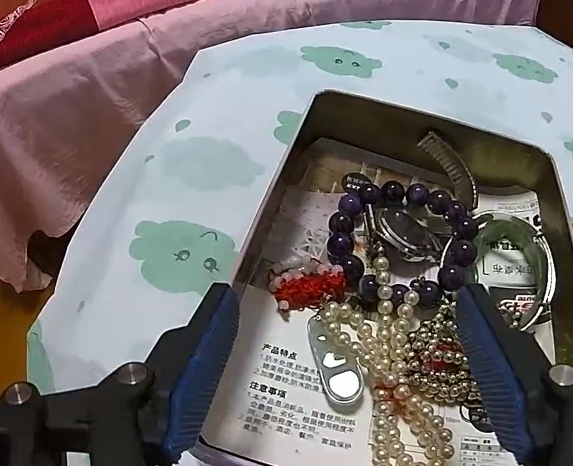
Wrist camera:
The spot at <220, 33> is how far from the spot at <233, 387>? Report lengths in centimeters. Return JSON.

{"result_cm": 72.2}

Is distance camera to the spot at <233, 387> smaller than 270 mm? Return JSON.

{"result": true}

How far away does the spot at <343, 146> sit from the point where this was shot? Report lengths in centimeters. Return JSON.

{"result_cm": 25.6}

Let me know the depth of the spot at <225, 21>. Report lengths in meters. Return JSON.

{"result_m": 0.721}

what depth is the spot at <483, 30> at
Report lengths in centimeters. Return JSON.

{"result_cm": 37.7}

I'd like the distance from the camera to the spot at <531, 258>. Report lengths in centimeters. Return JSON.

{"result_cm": 20.5}

